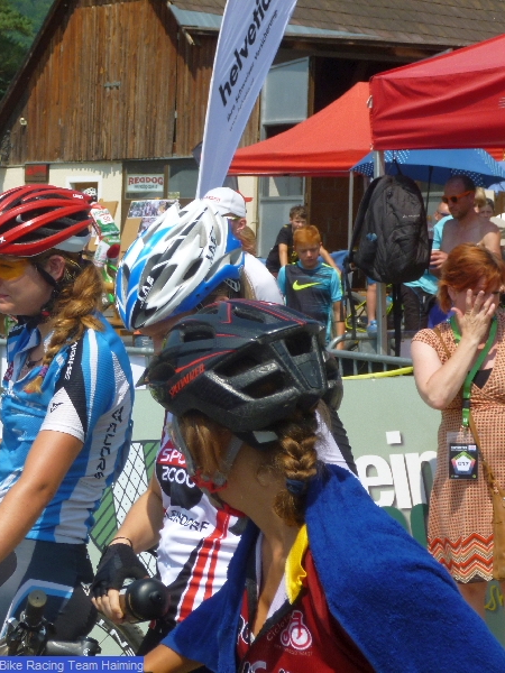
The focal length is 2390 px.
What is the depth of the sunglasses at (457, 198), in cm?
1300.0
